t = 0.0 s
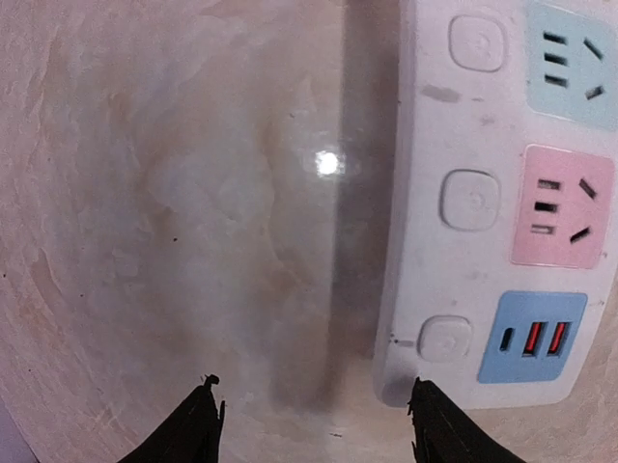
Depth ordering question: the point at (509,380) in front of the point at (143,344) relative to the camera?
yep
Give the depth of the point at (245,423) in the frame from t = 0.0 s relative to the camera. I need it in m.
0.160 meters
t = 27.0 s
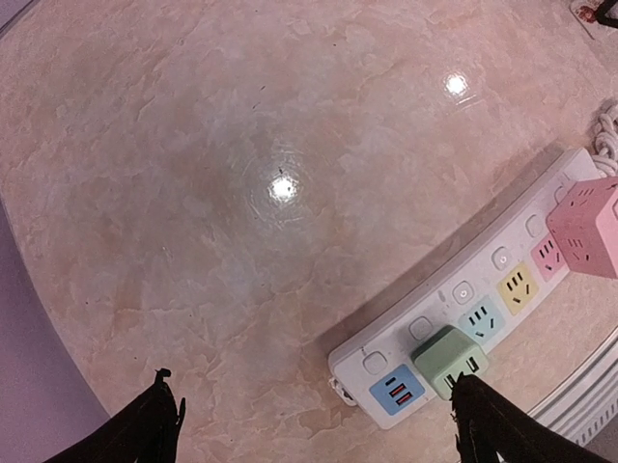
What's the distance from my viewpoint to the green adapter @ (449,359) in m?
0.194 meters
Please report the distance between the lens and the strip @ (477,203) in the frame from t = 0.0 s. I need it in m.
0.081 meters
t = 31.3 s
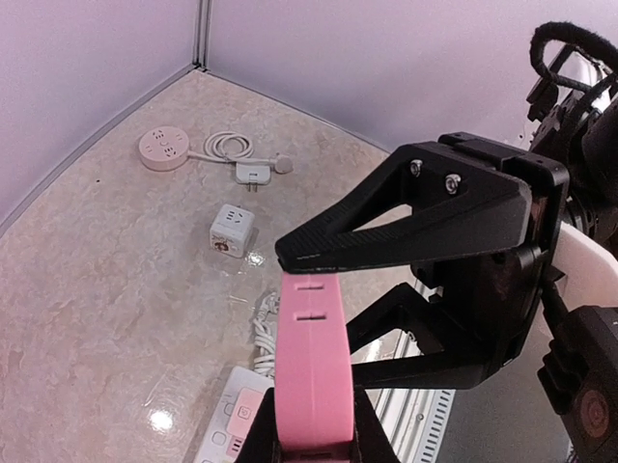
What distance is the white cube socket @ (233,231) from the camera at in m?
0.507 meters
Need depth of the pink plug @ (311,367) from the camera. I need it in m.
0.067 meters
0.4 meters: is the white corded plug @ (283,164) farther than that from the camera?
yep
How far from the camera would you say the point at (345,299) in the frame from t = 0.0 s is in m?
0.130 meters
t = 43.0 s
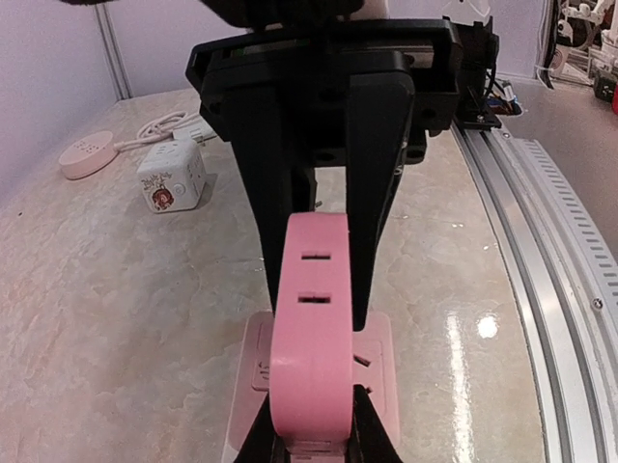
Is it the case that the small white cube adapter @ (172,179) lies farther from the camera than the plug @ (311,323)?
yep
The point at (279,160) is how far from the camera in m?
0.102 meters
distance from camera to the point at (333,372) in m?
0.061 meters
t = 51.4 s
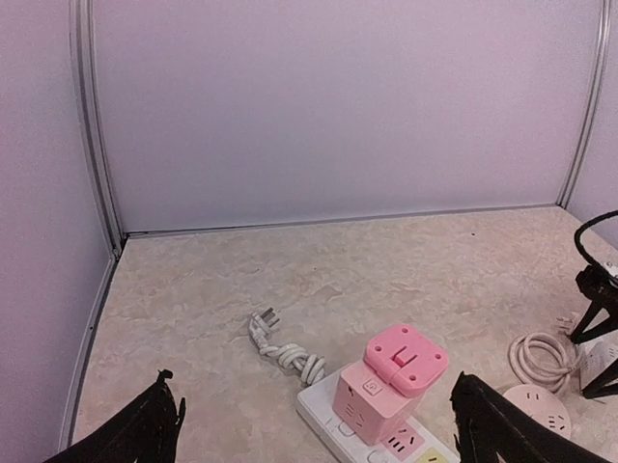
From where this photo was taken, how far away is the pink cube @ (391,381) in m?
0.252 meters
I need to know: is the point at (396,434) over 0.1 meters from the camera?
yep
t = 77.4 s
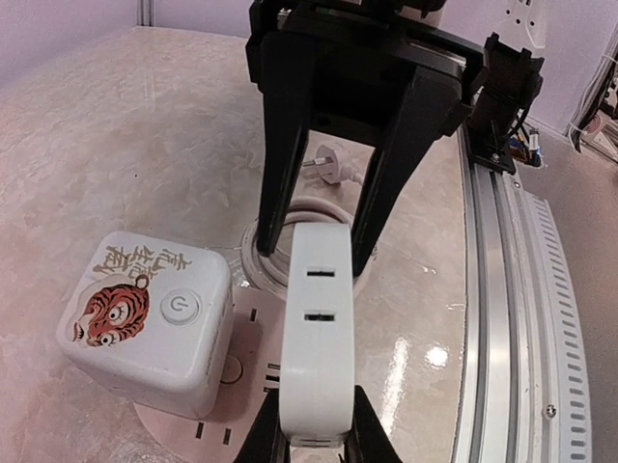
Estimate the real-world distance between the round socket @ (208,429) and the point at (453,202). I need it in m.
0.296 meters
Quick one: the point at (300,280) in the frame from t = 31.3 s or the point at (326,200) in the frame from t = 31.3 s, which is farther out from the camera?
the point at (326,200) in the frame from t = 31.3 s
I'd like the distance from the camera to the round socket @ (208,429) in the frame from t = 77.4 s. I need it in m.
0.130 meters
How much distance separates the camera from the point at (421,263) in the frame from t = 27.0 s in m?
0.266 meters
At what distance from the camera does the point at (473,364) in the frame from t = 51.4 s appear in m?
0.376 meters
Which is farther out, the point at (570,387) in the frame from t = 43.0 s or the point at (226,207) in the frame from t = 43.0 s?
the point at (226,207) in the frame from t = 43.0 s
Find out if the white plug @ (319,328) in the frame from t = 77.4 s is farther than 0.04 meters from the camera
yep
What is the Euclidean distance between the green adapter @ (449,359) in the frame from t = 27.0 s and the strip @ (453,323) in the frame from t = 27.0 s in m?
0.047 meters
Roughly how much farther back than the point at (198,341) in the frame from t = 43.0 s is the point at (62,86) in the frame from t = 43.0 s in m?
0.328 meters
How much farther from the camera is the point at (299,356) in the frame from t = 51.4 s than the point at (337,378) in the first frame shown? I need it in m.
0.219 meters
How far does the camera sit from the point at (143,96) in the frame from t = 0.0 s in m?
0.124 meters
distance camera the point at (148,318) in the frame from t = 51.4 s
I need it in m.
0.417 meters
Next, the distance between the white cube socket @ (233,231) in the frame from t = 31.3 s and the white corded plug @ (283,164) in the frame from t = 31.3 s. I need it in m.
0.232 meters
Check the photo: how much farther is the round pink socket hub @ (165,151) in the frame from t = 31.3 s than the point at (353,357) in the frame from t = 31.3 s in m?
0.103 meters
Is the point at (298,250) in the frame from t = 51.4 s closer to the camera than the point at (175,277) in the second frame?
nope
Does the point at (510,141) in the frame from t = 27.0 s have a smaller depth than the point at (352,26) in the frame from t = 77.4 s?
nope
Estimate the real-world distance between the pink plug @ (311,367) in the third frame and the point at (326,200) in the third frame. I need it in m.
0.601 meters
